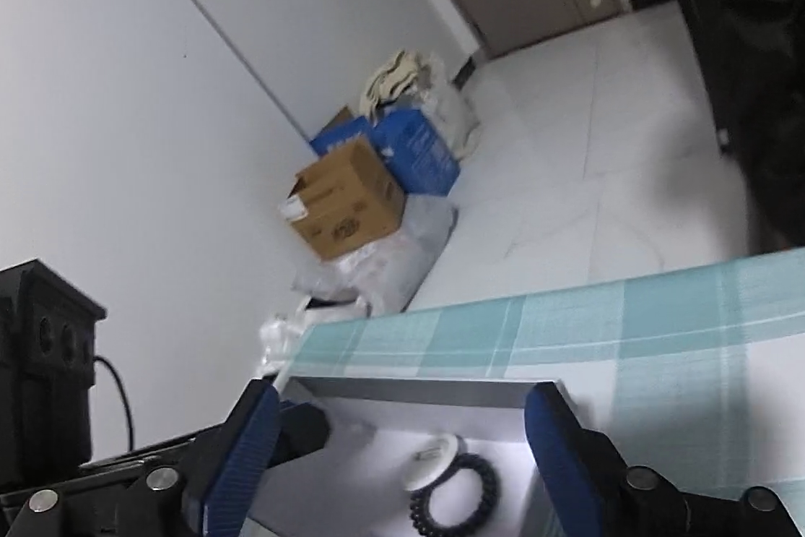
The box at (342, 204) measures 0.293 metres across.
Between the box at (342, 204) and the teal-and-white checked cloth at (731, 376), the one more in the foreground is the teal-and-white checked cloth.
